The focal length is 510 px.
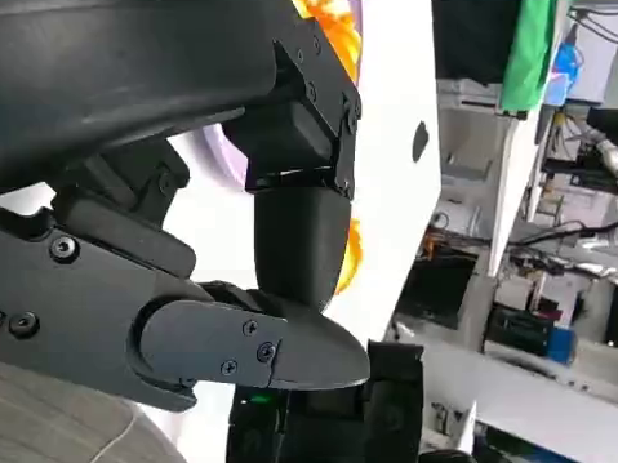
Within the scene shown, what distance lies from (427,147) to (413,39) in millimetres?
214

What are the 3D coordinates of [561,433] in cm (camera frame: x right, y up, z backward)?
(122.3, -98.6, -250.5)

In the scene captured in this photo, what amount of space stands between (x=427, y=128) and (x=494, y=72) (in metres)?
0.298

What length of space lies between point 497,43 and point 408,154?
0.361 meters

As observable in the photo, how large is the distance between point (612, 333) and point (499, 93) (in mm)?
3168

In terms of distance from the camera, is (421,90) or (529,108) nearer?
(421,90)

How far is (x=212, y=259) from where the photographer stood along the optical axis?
0.335m

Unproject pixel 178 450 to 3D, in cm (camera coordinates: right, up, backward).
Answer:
(-8.8, -14.9, -33.9)

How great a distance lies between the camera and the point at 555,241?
7.267 feet

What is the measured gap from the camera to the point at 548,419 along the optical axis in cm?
253.6

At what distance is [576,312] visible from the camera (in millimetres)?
3585

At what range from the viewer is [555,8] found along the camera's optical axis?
815 millimetres

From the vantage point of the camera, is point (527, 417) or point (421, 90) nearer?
point (421, 90)

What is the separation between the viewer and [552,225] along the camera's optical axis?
2.249m

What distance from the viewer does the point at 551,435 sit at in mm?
2519

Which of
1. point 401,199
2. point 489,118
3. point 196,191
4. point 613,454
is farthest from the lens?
point 613,454

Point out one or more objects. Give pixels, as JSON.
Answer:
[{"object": "loose bread", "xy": [348, 257]}]

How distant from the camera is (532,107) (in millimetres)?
960
